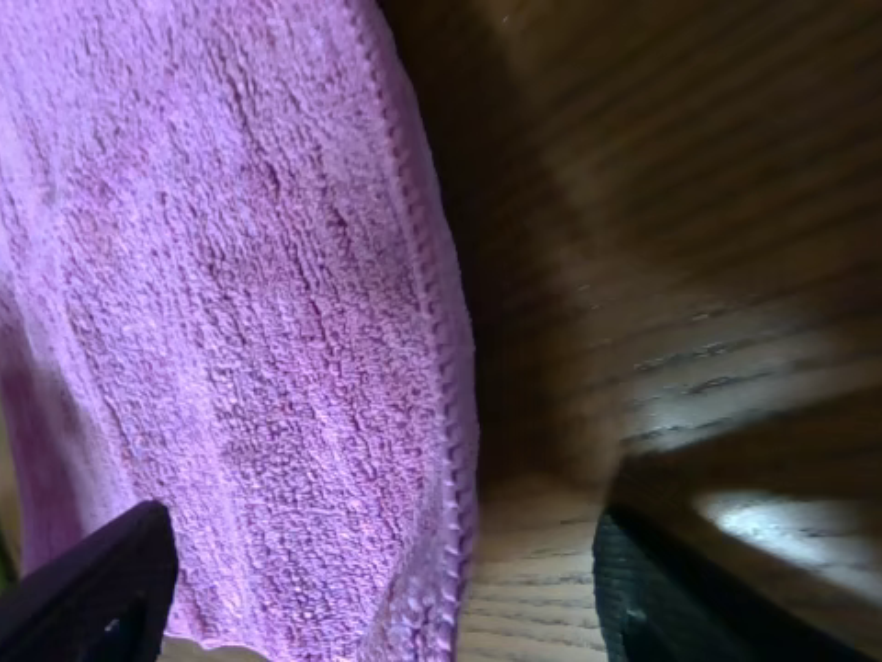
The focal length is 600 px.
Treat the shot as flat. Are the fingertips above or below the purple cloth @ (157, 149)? below
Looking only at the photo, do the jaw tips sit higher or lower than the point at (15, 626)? higher
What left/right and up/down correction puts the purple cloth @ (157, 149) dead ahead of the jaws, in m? left by 0.057 and up by 0.049
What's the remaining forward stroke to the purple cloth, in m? 0.085
